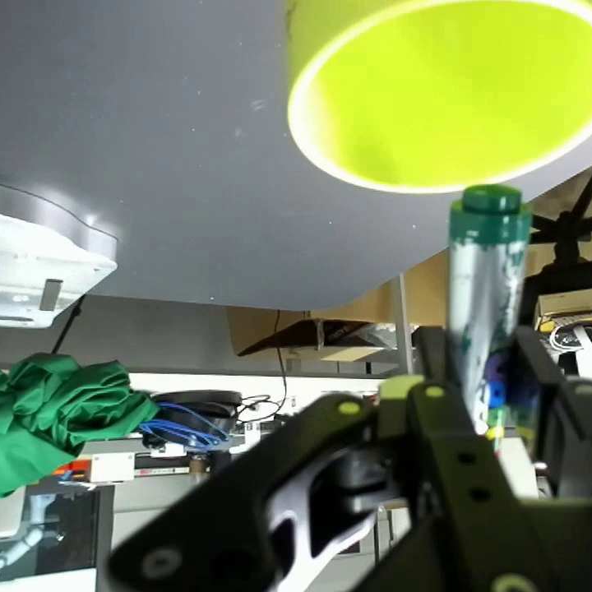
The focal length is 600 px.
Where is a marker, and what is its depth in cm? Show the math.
Pixel: (486, 280)
Opposite edges: (446, 305), (518, 310)
Span in pixels = √((518 - 446)² + (310 - 305)²) = 72 px
Real span ≈ 1.8 cm
Depth = focal length · real span / span in pixels = 600 · 1.8 / 72 = 15.0 cm
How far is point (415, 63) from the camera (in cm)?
19.3
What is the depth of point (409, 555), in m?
0.086
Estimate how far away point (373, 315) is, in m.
1.863
